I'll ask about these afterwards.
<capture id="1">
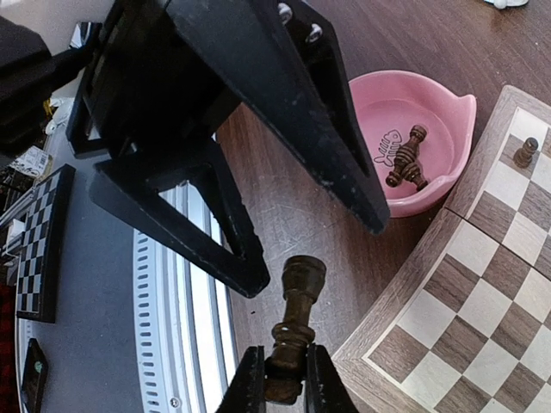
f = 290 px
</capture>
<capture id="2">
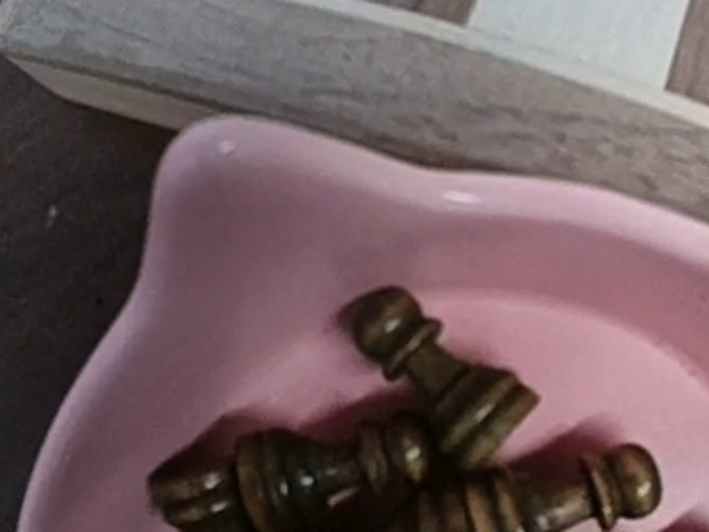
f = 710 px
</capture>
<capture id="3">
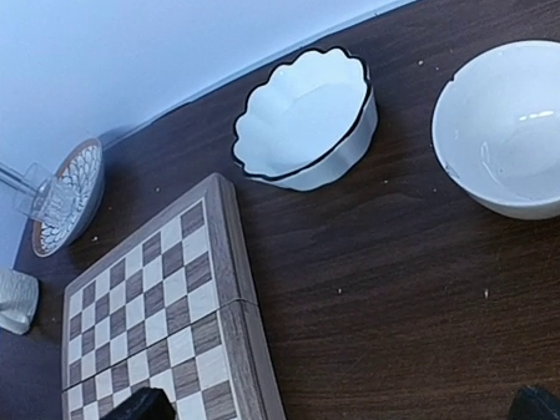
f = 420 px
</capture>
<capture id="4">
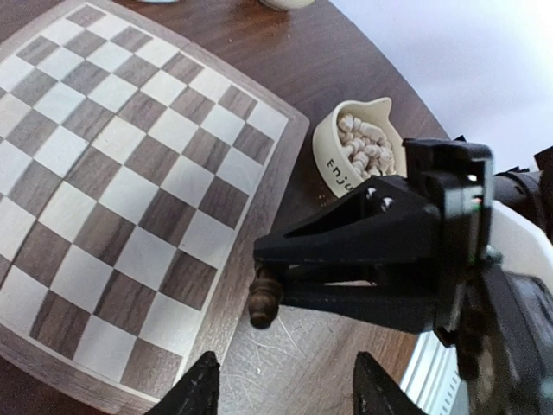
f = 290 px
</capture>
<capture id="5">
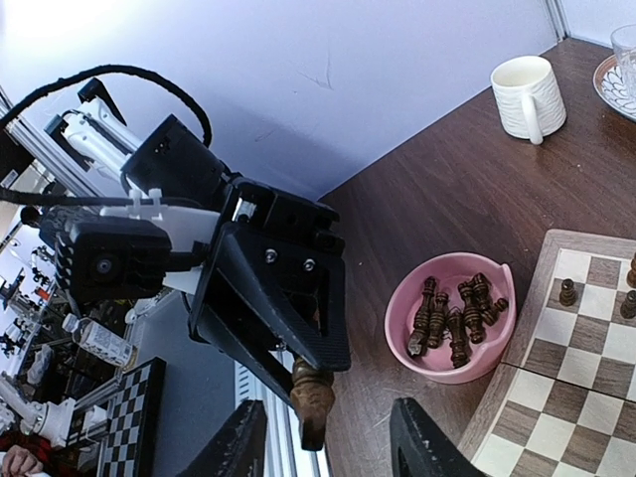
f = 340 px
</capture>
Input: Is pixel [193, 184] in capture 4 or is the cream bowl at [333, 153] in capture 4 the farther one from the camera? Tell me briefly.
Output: The cream bowl at [333, 153] in capture 4 is further away.
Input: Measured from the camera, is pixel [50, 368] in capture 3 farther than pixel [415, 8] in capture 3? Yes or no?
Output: yes
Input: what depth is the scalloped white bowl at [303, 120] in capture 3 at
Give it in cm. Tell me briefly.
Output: Approximately 39.4 centimeters.
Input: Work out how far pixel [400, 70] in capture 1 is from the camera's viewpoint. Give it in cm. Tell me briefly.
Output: Looks like 27.1 centimeters.
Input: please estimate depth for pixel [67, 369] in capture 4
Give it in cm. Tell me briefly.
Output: 11.5 centimeters or so.
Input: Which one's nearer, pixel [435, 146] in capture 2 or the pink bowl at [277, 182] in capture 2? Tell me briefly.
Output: The pink bowl at [277, 182] in capture 2, by the look of it.
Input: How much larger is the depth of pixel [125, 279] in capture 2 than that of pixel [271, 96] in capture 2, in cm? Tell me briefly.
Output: Close to 2.7 centimeters.
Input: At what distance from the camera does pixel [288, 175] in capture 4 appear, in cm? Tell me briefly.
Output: Depth: 24.1 centimeters.
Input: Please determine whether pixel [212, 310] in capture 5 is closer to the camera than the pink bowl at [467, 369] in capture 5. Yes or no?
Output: yes
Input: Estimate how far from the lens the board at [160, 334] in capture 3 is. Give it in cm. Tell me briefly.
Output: About 36.2 centimeters from the camera.
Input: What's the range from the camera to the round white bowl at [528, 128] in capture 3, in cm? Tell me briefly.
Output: Around 24.0 centimeters.
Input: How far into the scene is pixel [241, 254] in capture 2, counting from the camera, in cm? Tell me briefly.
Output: Depth: 7.8 centimeters.
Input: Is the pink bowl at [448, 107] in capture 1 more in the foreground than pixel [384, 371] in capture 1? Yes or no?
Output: no
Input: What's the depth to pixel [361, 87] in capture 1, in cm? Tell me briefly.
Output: I'd say 24.4 centimeters.
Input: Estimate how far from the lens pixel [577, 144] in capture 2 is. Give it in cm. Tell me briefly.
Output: Maybe 9.2 centimeters.
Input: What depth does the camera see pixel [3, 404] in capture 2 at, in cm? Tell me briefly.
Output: Somewhere near 13.0 centimeters.
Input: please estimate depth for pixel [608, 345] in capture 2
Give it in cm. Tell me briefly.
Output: Close to 10.1 centimeters.
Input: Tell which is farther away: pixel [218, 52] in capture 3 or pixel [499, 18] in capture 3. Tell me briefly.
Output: The farther one is pixel [218, 52] in capture 3.
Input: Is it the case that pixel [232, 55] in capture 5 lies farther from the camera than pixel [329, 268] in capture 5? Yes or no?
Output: yes
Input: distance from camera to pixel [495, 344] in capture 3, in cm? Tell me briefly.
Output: I'd estimate 22.2 centimeters.
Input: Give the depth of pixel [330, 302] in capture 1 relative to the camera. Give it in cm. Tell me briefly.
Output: Roughly 22.1 centimeters.
